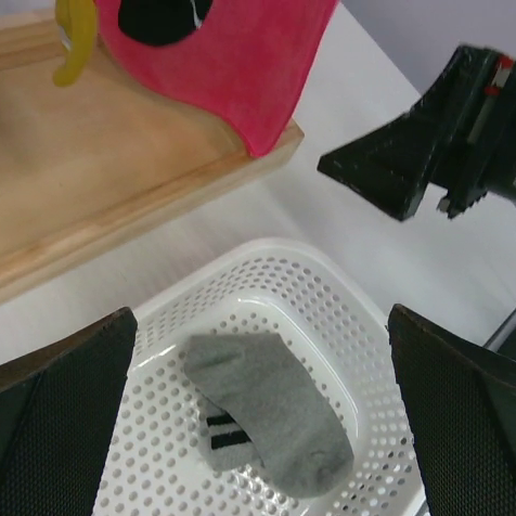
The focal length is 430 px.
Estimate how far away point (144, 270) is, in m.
0.400
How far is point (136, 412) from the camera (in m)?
0.348
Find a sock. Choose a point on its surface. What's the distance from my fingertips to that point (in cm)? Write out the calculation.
Where the fingertips would meet: at (258, 315), depth ≈ 14.9 cm
Sock: at (250, 376), depth ≈ 37.2 cm
Forward = object depth - fingertip depth = 37.2 - 14.9 = 22.3 cm
Right of the fingertips ≈ -0.9 cm
Down from the fingertips ≈ 8.2 cm
Straight-line distance = √(forward² + right² + down²) = √(22.3² + (-0.9)² + 8.2²) = 23.8 cm
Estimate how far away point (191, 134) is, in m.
0.469
